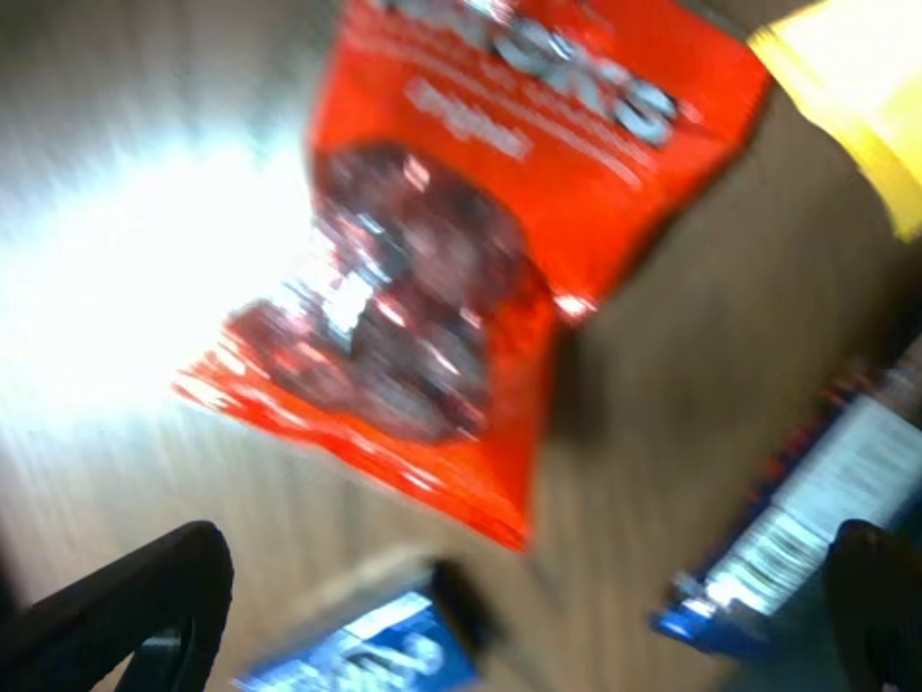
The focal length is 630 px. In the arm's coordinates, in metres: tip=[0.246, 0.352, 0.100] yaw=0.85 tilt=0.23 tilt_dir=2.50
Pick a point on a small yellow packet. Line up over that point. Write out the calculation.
Small yellow packet: pixel (915, 75)
Where the gripper would land: (525, 415)
Offset right in the picture ≈ 0.095 m
Offset up in the picture ≈ 0.087 m
Picture right, in the arm's axes = (cos(yaw), sin(yaw)) = (cos(0.85), sin(0.85)) = (0.660, 0.751)
Picture up, in the arm's axes = (-sin(yaw), cos(yaw)) = (-0.751, 0.660)
Move = offset right · picture right + offset up · picture up = 0.095 · (0.660, 0.751) + 0.087 · (-0.751, 0.660) = (-0.003, 0.129) m
Target = tip + move = (0.246, 0.352) + (-0.003, 0.129) = (0.243, 0.481) m
Length of the move = √((-0.003)² + 0.129²) = 0.129 m
Lined up to begin with (within 0.02 m)? 0.129 ≥ 0.02, so no
